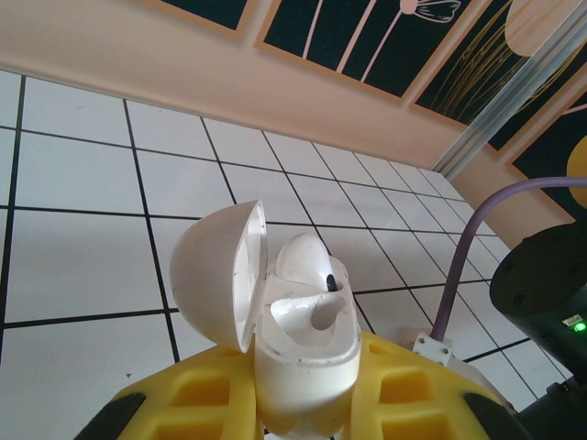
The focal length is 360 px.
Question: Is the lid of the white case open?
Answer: Yes, it's open.

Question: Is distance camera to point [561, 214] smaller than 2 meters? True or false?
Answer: true

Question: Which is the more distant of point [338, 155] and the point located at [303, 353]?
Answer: point [338, 155]

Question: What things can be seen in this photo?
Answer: There is an open white case held by yellow gripper fingers, a white tiled surface, a purple cable, a black device with a green light, and dark decorated panels.

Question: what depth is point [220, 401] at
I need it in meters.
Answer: 0.072 meters

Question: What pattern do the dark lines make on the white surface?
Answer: The dark lines form a grid, like the joints between square tiles.

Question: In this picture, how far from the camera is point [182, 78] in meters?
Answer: 0.499 meters

